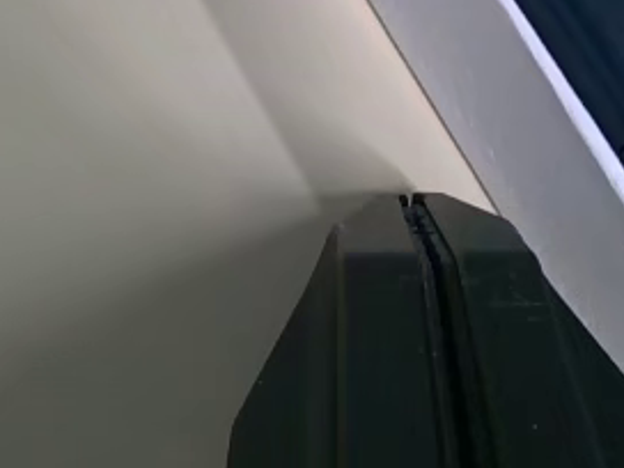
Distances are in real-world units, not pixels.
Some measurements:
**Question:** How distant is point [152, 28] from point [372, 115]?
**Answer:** roughly 1.1 inches

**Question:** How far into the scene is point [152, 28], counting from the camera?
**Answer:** It's roughly 4.0 inches from the lens.

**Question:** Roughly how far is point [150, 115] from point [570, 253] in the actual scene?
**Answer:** About 1.9 inches, straight-line.

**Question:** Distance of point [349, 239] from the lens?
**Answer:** 3.4 inches, roughly.

